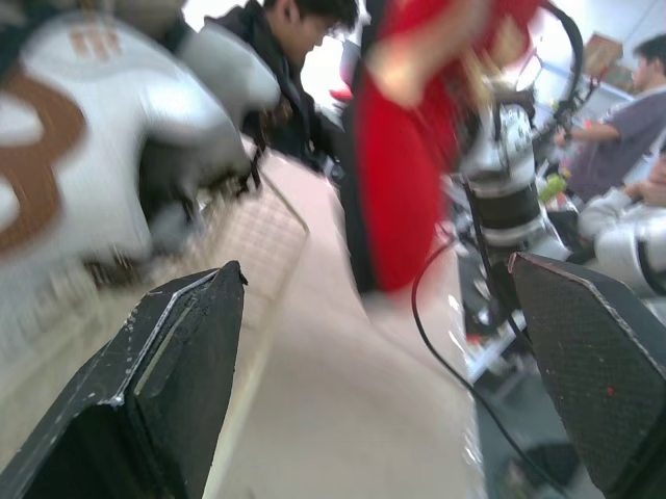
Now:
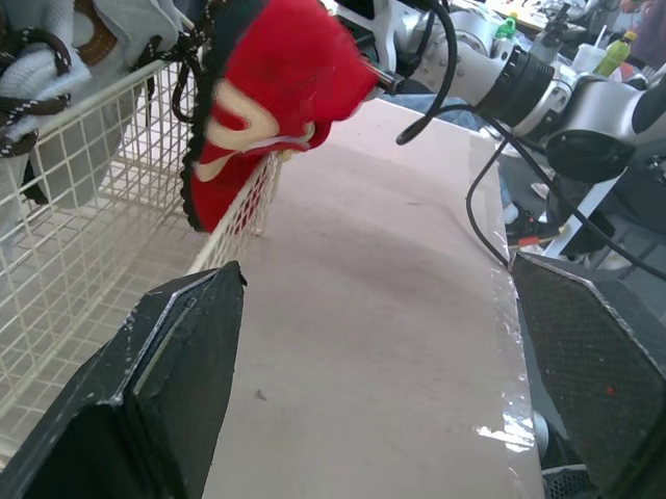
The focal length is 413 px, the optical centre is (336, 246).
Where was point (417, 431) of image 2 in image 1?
out of view
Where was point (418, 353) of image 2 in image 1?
[395, 466]
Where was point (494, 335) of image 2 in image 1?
[460, 452]
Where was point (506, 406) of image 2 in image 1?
out of view
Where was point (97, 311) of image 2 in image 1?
hidden
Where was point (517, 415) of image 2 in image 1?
out of view
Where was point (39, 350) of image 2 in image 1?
hidden
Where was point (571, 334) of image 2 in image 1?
on the gripper
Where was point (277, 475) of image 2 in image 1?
out of view
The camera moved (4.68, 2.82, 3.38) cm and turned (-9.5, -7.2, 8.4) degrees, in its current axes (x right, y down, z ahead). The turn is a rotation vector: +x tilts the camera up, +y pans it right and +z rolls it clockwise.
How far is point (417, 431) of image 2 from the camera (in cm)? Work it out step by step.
Match in image 1: out of view, so can't triangulate
Estimated depth ≈ 24.5 cm
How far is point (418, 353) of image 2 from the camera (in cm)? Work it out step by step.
Match in image 1: (395, 466)
Lens distortion: small
Without the rotation = (395, 466) rotated by (9.5, 7.2, -8.4) degrees = (469, 376)
Disparity in x = 469 - 418 = 51 px
Pixels from centre = 469 - 336 = 133 px
Depth = (focal length * move right - pixels from centre * move ahead) / disparity = (413 * 4.68 - 133 * 3.38) / 51 = (1932.84 - 449.54) / 51 = 1483.3 / 51 = 29.1 cm
